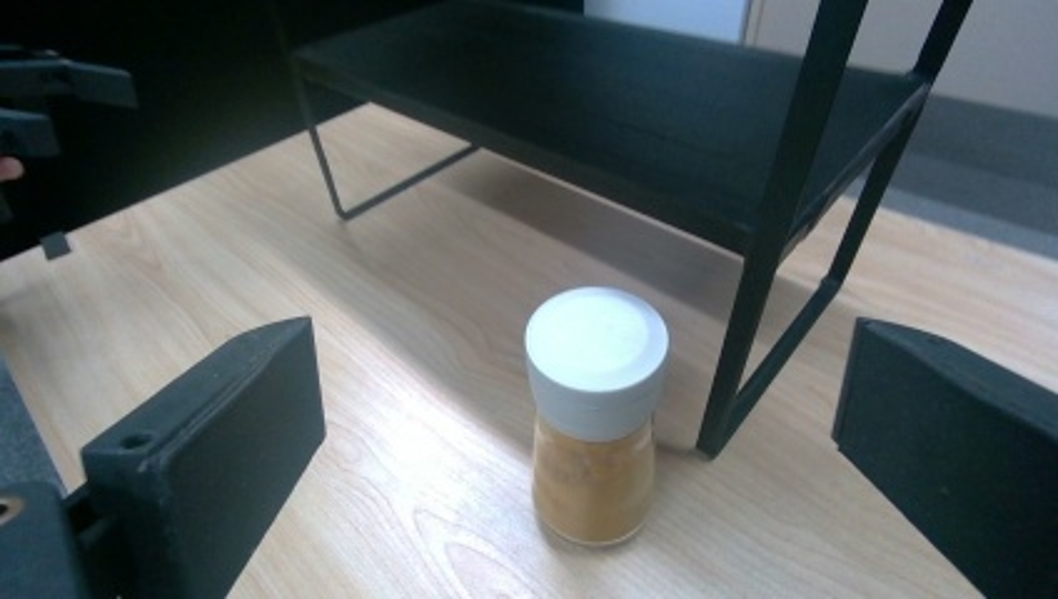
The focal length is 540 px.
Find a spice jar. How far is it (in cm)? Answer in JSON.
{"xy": [597, 333], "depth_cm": 23.9}
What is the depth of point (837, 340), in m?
0.421
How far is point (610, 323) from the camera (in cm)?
24.3
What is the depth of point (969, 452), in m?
0.069
